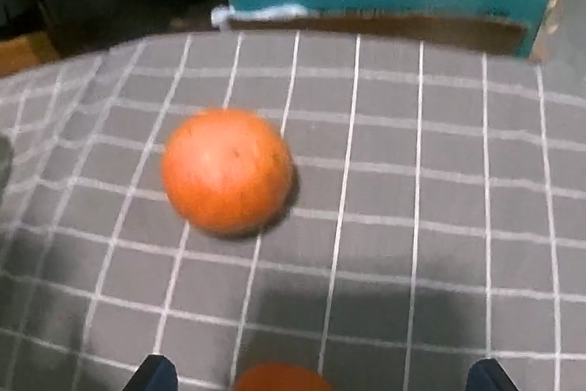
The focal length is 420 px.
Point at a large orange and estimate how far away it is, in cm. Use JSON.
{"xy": [226, 168], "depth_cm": 17.7}
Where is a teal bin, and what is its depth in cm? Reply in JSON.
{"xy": [524, 0], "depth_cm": 34.7}
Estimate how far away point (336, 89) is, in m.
0.248
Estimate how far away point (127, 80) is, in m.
0.257
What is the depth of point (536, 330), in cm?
19.1
